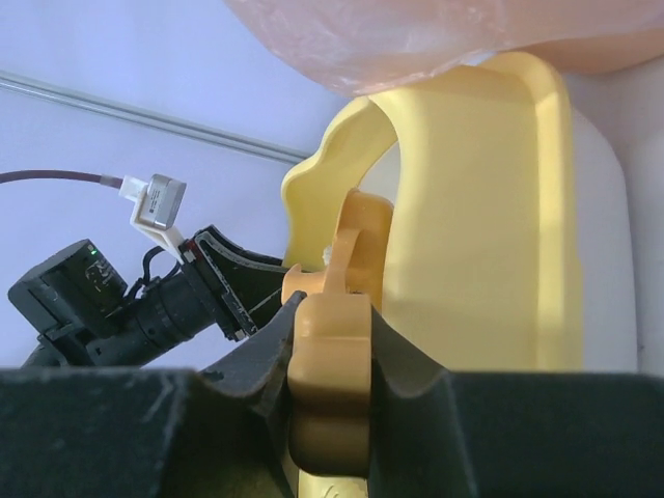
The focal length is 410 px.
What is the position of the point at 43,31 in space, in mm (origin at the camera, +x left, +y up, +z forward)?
(517, 391, 711)

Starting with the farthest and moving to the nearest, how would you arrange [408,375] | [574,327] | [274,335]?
[574,327]
[274,335]
[408,375]

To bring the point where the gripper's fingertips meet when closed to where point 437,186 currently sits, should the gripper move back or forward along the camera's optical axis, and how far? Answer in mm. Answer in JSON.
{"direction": "forward", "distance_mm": 25}

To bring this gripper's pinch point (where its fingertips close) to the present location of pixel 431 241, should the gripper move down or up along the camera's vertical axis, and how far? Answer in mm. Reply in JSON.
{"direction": "up", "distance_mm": 22}

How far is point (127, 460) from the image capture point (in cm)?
3.1

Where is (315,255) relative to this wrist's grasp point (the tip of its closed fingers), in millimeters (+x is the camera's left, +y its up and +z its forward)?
(17, 14, 260)

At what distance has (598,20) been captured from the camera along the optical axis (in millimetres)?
149

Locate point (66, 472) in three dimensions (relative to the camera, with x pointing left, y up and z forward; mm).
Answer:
(20, -16, 29)

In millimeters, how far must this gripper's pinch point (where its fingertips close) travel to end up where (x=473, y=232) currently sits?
70

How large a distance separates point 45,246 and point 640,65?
3.090 feet

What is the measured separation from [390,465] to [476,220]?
126 millimetres

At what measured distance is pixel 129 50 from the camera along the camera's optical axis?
73.3cm

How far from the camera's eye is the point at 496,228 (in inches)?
6.84

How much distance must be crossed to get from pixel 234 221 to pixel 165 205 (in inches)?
24.15

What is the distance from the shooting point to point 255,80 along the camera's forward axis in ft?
2.54

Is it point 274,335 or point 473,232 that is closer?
point 274,335

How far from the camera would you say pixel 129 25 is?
0.68 metres

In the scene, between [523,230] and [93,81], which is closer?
[523,230]

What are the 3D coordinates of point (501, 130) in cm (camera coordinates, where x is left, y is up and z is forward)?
(-7.7, 5.6, 18.5)

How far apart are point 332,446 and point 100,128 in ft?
3.25

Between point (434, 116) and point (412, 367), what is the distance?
5.28 inches

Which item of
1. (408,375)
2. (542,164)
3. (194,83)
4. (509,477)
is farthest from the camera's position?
(194,83)

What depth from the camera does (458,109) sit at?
0.18m

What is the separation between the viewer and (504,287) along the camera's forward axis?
169 millimetres

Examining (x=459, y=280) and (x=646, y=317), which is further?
(x=646, y=317)

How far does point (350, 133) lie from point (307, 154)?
0.71m

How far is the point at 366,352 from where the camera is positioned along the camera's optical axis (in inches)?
3.45
